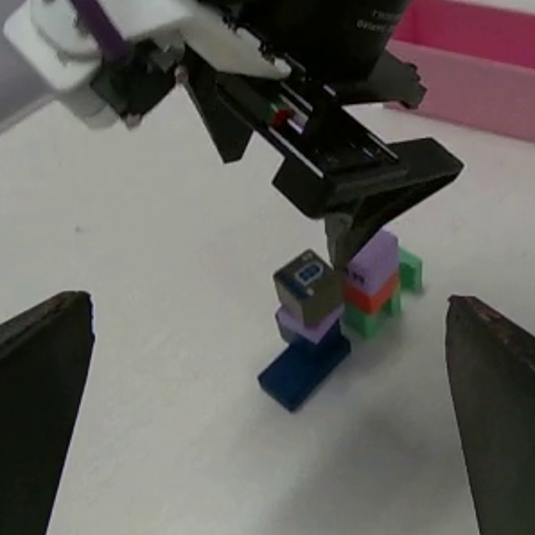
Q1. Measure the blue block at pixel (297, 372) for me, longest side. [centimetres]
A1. 5.8 centimetres

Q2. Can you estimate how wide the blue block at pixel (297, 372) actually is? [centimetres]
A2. 3.2 centimetres

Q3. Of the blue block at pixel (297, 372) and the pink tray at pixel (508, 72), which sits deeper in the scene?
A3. The pink tray

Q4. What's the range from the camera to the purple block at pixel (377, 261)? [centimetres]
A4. 41.4 centimetres

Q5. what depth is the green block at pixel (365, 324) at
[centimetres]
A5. 46.4 centimetres

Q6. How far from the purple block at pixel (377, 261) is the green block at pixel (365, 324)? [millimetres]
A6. 66 millimetres

